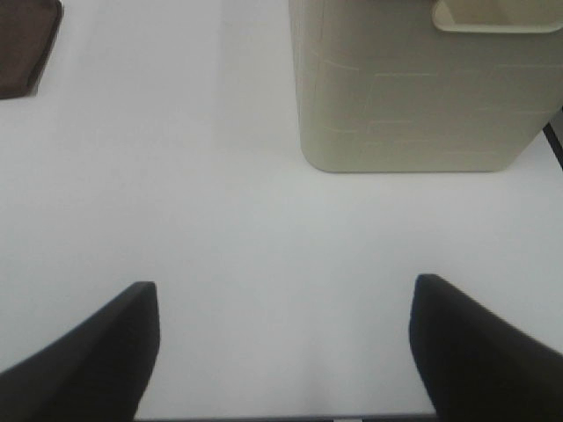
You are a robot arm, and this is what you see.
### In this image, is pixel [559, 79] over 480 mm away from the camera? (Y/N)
N

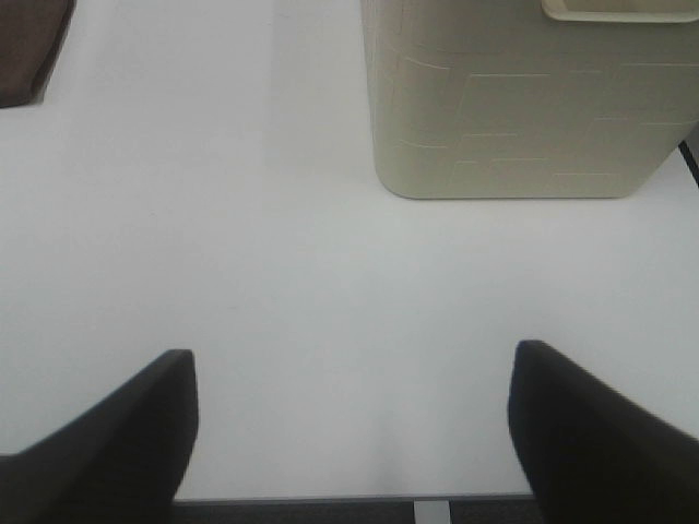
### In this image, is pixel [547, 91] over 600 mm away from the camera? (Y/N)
N

